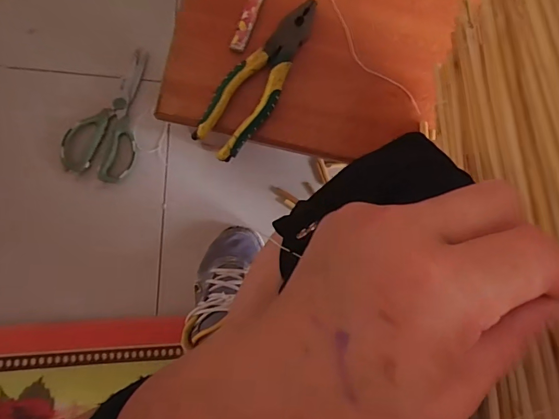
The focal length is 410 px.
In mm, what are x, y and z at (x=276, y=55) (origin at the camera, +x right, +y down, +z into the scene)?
(-3, -157, 419)

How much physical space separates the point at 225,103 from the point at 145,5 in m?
0.486

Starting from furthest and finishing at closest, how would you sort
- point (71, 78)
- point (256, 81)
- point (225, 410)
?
point (71, 78) → point (256, 81) → point (225, 410)

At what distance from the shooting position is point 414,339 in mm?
108

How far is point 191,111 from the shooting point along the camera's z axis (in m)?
0.432

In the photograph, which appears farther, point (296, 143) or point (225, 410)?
point (296, 143)

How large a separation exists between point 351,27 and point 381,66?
0.176 feet

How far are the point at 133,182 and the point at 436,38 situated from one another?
1.580 ft

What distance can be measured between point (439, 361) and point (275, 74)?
0.357 meters

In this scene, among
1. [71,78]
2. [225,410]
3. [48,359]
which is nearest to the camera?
[225,410]

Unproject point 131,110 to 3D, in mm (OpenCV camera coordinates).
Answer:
(-229, -155, 653)

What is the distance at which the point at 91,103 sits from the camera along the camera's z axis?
2.573ft

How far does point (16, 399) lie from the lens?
0.622 m

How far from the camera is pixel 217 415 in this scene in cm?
14.6

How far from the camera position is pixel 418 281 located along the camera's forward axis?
0.106m

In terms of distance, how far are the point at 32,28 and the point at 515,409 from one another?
2.578 feet

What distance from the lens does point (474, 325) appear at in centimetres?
10.9

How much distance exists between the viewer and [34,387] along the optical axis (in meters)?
0.632

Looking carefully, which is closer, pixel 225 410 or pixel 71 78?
pixel 225 410

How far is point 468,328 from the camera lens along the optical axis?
10.9 cm

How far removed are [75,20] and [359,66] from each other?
0.519 meters

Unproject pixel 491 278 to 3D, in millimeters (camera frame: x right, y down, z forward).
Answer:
(57, 19, 108)

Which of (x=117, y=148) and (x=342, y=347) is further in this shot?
(x=117, y=148)
